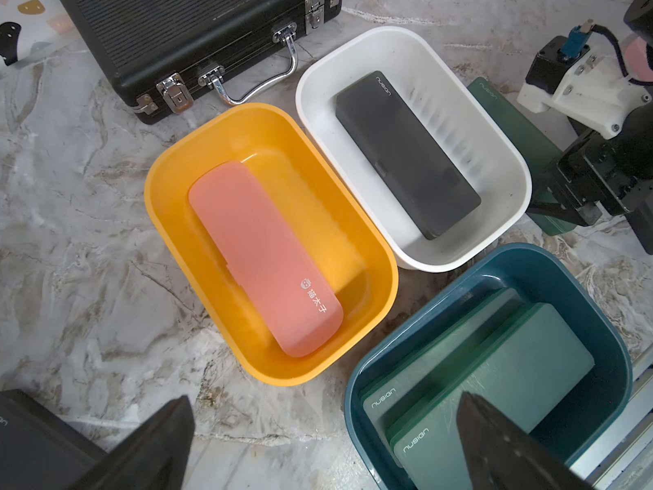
Operator: Estimate the left/right move needed to align the gripper with the pink case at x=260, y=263. Report lengths in cm. A rough figure will do. Reply in plain English.
Robot: Lining my fingers up with the pink case takes a sideways move of 7 cm left.
Operator: How much approach distance remains between the fingertips and the pink case? Report lengths in cm. A rough figure will do. Reply in plain English.
Robot: Along where the gripper points, the separation between its tips and the pink case is 19 cm.
